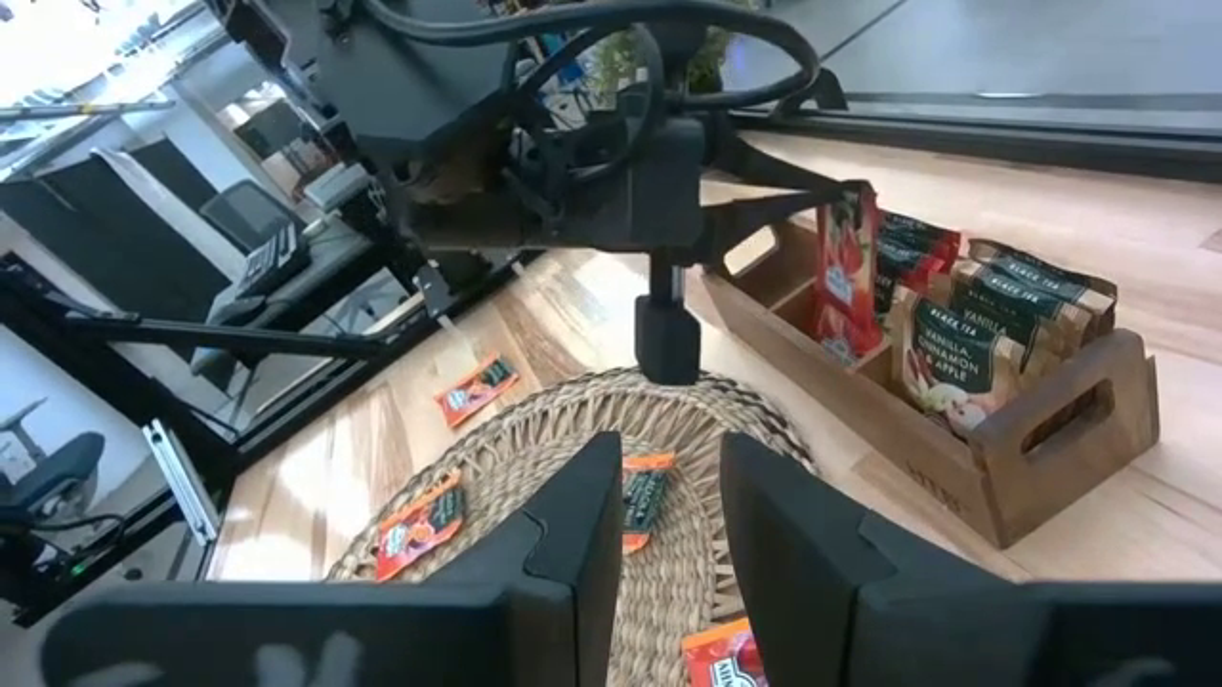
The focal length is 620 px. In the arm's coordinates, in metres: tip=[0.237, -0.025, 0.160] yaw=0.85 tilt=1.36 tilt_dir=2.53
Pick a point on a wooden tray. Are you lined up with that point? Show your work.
Wooden tray: pixel (993, 449)
Where the gripper would land, going straight down: below the picture
Offset right in the picture ≈ 0.076 m
Offset up in the picture ≈ 0.082 m
Picture right, in the arm's axes = (cos(yaw), sin(yaw)) = (cos(0.85), sin(0.85)) = (0.660, 0.751)
Picture up, in the arm's axes = (-sin(yaw), cos(yaw)) = (-0.751, 0.660)
Move = offset right * picture right + offset up * picture up = 0.076 * (0.660, 0.751) + 0.082 * (-0.751, 0.660) = (-0.011, 0.111) m
New position = tip + move = (0.237, -0.025) + (-0.011, 0.111) = (0.226, 0.086) m
Distance to move = sqrt((-0.011)^2 + 0.111^2) = 0.112 m
Lined up (within 0.02 m)? 0.112 >= 0.02, so no
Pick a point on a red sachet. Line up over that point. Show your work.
Red sachet: pixel (846, 268)
Where the gripper would land, going straight down: below the picture
Offset right in the picture ≈ 0.066 m
Offset up in the picture ≈ 0.203 m
Picture right, in the arm's axes = (cos(yaw), sin(yaw)) = (cos(0.85), sin(0.85)) = (0.660, 0.751)
Picture up, in the arm's axes = (-sin(yaw), cos(yaw)) = (-0.751, 0.660)
Move = offset right * picture right + offset up * picture up = 0.066 * (0.660, 0.751) + 0.203 * (-0.751, 0.660) = (-0.109, 0.184) m
New position = tip + move = (0.237, -0.025) + (-0.109, 0.184) = (0.128, 0.159) m
Distance to move = sqrt((-0.109)^2 + 0.184^2) = 0.214 m
Lined up already (within 0.02 m)? 0.214 >= 0.02, so no
